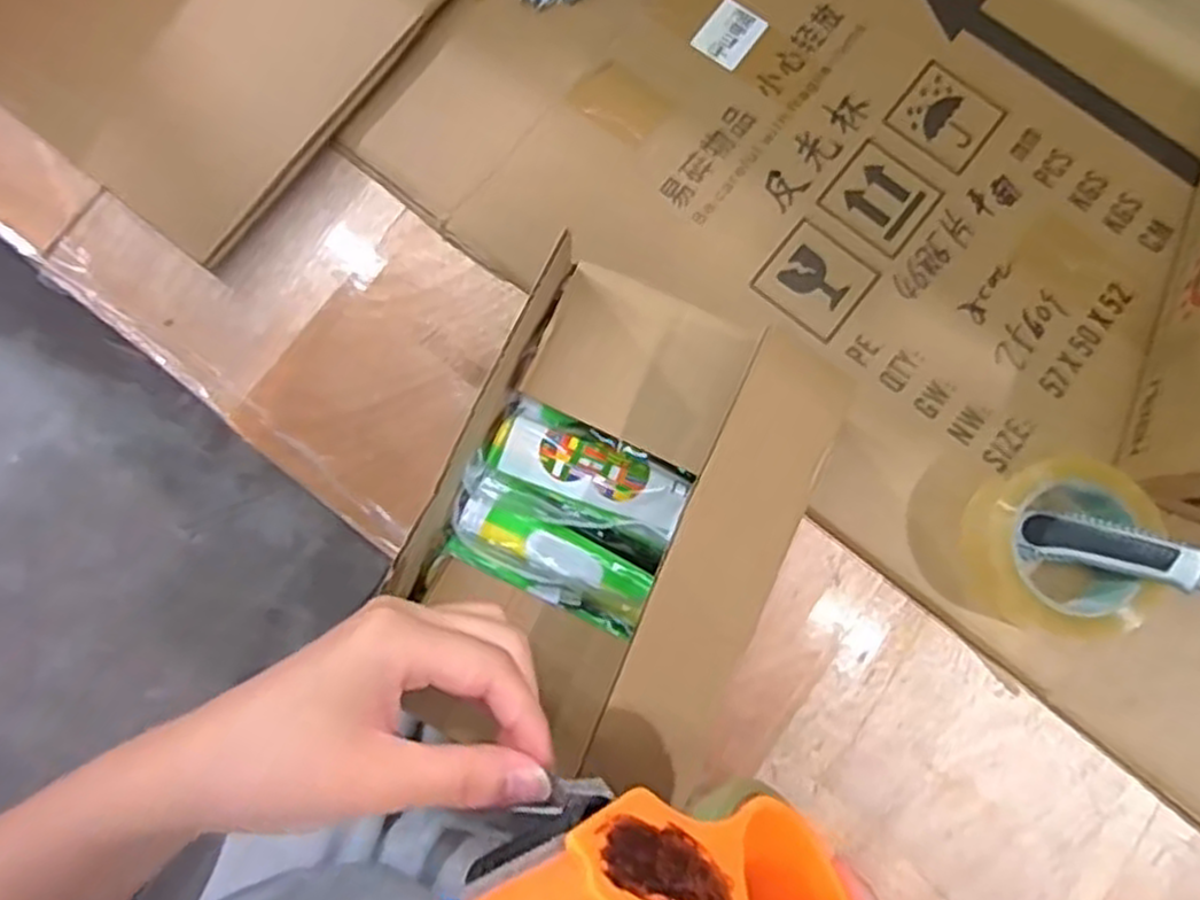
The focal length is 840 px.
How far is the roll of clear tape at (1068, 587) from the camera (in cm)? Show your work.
Endpoints: (959, 531), (1163, 531)
Real span ≈ 12.9 cm
Span in pixels = 1163 - 959 = 204 px
Depth = focal length * real span / span in pixels = 840 * 12.9 / 204 = 53.1 cm
